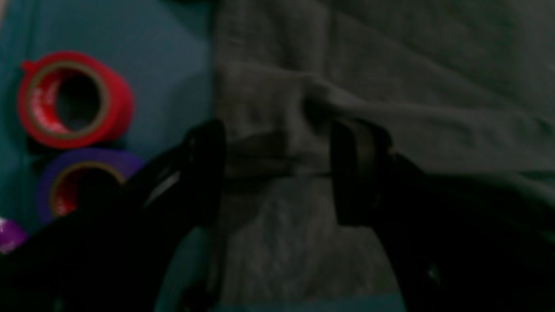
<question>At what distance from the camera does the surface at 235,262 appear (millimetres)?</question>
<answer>146</answer>
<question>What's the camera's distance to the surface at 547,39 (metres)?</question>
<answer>0.167</answer>
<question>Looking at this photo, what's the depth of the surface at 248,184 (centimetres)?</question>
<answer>14.9</answer>
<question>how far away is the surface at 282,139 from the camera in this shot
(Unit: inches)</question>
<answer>5.9</answer>
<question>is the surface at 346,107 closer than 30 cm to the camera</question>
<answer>yes</answer>
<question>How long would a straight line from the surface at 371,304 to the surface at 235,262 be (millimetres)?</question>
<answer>89</answer>
